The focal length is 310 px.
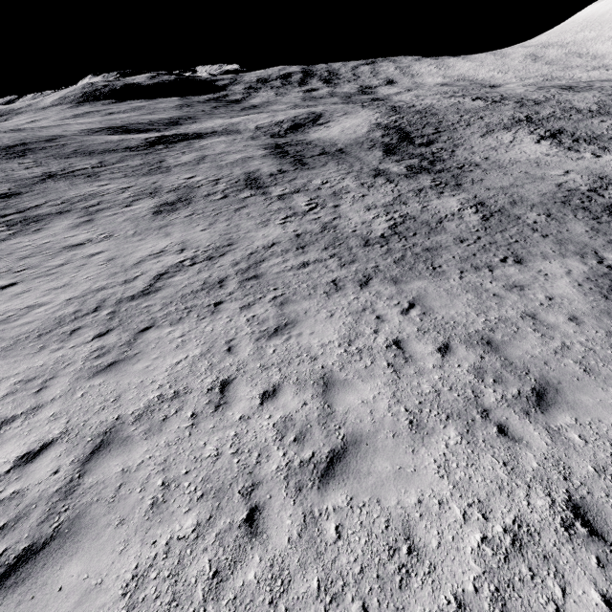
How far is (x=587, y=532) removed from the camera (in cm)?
361

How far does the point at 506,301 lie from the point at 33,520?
11.4 m

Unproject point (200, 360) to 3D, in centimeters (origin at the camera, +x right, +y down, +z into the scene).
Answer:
(-252, 129, 731)

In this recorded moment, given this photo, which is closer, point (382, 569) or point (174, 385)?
point (382, 569)

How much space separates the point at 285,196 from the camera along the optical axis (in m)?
23.0

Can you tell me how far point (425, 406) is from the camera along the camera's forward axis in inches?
219

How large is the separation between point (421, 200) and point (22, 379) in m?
22.0

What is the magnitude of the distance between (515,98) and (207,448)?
8226 cm

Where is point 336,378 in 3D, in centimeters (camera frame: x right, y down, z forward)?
(63, 151, 641)

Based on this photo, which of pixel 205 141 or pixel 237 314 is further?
pixel 205 141

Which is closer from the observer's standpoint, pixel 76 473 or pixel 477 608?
pixel 477 608

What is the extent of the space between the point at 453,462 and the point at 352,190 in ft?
72.5

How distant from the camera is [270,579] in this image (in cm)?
341

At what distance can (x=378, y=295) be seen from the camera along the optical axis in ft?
32.5

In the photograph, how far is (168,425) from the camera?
5.56 meters

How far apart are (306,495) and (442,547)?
5.68ft

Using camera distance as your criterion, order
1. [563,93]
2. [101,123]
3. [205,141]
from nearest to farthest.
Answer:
[205,141] < [563,93] < [101,123]

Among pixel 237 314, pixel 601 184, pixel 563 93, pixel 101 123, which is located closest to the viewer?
pixel 237 314

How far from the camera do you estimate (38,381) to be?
23.1 ft

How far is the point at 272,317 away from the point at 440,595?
6.80 meters

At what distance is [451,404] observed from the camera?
557cm

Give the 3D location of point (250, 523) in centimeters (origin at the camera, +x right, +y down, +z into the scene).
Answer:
(-73, 282, 397)

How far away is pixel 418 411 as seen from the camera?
5.47 meters
